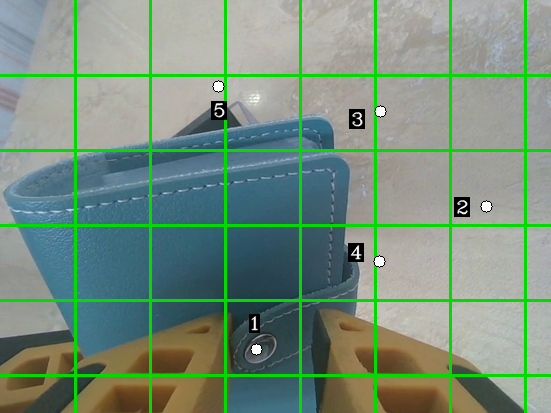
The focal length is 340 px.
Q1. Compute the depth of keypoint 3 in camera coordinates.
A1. 10.9 inches

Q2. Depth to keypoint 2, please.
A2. 9.0 inches

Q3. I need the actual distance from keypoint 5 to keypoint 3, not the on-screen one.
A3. 6.9 inches

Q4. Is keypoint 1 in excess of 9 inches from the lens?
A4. no

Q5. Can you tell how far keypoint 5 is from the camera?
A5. 14.2 inches

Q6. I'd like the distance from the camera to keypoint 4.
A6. 9.9 inches

